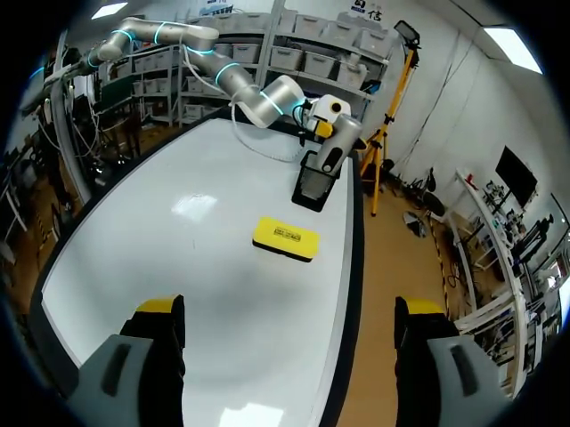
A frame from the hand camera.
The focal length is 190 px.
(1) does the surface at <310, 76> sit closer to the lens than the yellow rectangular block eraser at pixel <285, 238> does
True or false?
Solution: False.
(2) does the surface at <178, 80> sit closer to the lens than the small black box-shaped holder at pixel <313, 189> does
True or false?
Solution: False.
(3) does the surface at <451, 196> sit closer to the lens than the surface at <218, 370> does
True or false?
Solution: False.
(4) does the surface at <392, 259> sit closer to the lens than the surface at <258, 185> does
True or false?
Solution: False.
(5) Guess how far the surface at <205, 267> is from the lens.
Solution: 27.0 cm.
